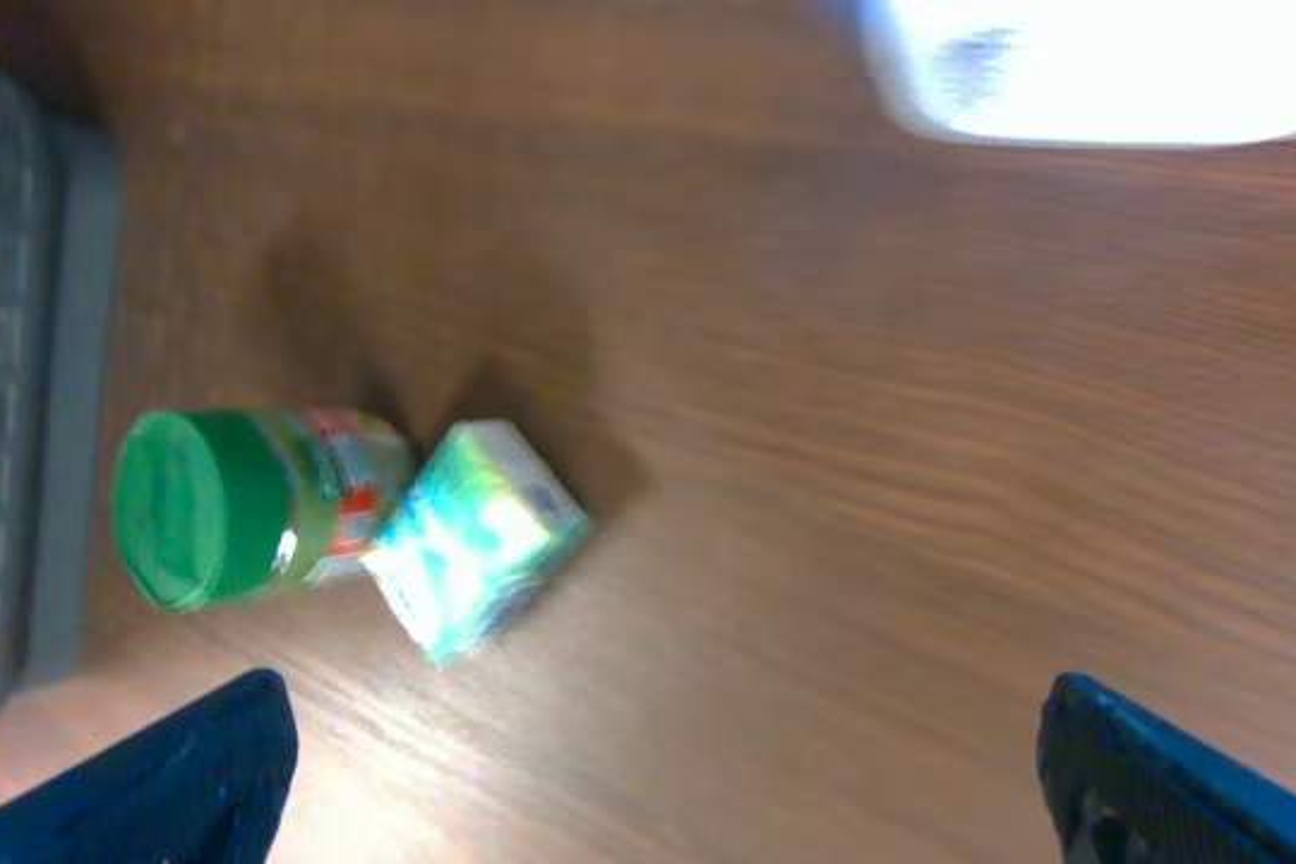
Prompt: Should a planner that only sees the left half of the picture be able to grasp the green-lidded jar?
Response: Yes.

Prompt: Stitching this image onto the right end of a panorama, would the green-lidded jar sit nearer the stitch line than the far edge?
Response: Yes.

Prompt: To set a cup down as far from the grey basket at pixel (x=6, y=176) as possible, which side of the image should it go on, right or left?
Response: Right.

